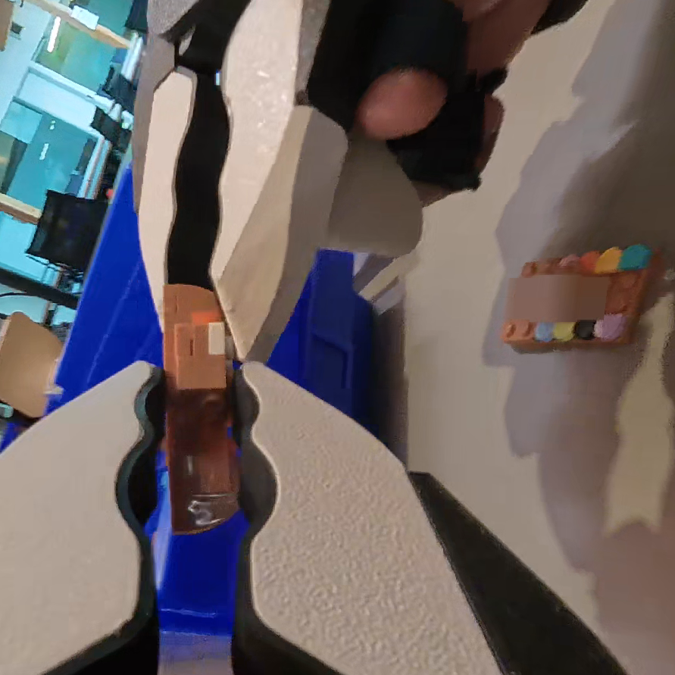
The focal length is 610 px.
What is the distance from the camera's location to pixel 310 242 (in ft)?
0.469

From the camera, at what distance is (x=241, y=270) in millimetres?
140

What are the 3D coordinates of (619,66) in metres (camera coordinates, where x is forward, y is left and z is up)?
(0.282, -0.100, 0.100)

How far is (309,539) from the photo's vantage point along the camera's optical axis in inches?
3.18

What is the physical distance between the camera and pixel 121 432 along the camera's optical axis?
0.316 feet

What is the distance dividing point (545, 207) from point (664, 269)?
68mm

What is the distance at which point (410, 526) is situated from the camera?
0.086 metres

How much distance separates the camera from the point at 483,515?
23.5cm

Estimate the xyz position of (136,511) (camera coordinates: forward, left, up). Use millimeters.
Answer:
(93, 33, -29)

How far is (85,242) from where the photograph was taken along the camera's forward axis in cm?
319.5

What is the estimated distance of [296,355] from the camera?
292 mm

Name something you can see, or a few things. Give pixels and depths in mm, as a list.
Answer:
- small brown brick assembly [195,357]: 124 mm
